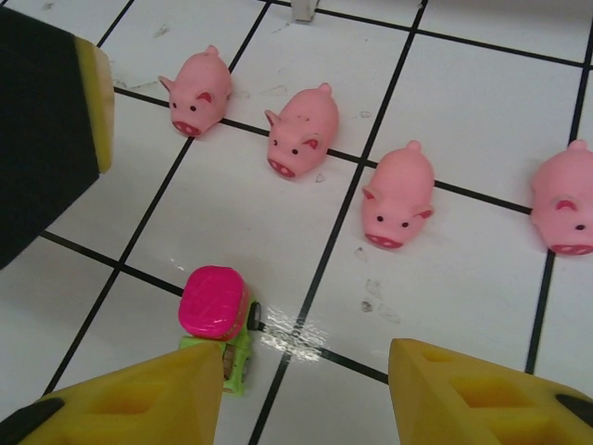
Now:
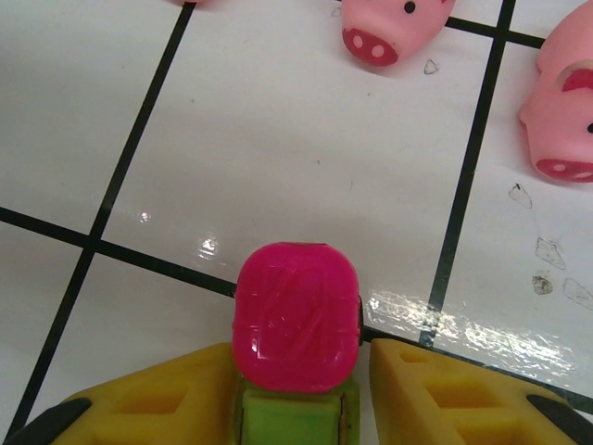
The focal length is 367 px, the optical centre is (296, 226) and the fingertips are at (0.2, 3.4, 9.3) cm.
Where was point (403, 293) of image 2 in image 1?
[286, 306]
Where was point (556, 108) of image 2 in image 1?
[366, 207]
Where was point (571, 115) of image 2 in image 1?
[370, 211]
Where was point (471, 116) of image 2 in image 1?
[339, 207]
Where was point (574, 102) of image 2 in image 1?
[370, 205]
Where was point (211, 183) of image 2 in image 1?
[190, 235]
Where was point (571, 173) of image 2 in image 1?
[381, 242]
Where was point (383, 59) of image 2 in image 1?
[287, 174]
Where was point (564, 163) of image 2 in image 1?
[375, 237]
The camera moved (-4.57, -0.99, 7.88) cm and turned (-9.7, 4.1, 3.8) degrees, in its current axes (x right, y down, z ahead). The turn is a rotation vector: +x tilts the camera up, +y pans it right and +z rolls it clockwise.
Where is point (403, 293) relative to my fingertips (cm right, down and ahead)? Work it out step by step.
Same point in image 1: (286, 306)
Lens distortion: small
Corrected for the turn = (286, 306) rotated by (9.7, -4.1, -3.8) degrees = (263, 244)
Disparity in x = 263 - 403 = -140 px
Pixels from centre = 263 - 296 = -33 px
Depth = (focal length · move right - pixels from centre · move ahead) / disparity = (367 · (-4.57) - (-33) · 7.88) / (-140) = (-1677.19 - (-260.04)) / (-140) = -1417.15 / (-140) = 10.1 cm
Right of the camera = (x - centre x) · depth / focal length = (403 - 296) · 10.1 / 367 = 2.9 cm
Down from the camera = (y - centre y) · depth / focal length = (293 - 226) · 10.1 / 367 = 1.8 cm
From the fingertips = (right, down, depth) - fingertips = (2.9, 1.8, 10.1) - (0.2, 3.4, 9.3) = (2.7, -1.6, 0.8) cm
If I closed now, would that point be between the fingertips? maybe
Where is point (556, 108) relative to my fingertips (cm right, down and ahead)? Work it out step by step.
Same point in image 1: (366, 207)
Lens distortion: small
Corrected for the turn = (366, 207) rotated by (9.7, -4.1, -3.8) degrees = (337, 140)
Disparity in x = 337 - 556 = -219 px
Pixels from centre = 337 - 296 = 41 px
Depth = (focal length · move right - pixels from centre · move ahead) / disparity = (367 · (-4.57) - 41 · 7.88) / (-219) = (-1677.19 - 323.08) / (-219) = -2000.27 / (-219) = 9.1 cm
Right of the camera = (x - centre x) · depth / focal length = (556 - 296) · 9.1 / 367 = 6.4 cm
Down from the camera = (y - centre y) · depth / focal length = (108 - 226) · 9.1 / 367 = -2.9 cm
From the fingertips = (right, down, depth) - fingertips = (6.4, -2.9, 9.1) - (0.2, 3.4, 9.3) = (6.2, -6.3, -0.2) cm
If I closed now, would that point be between the fingertips? no
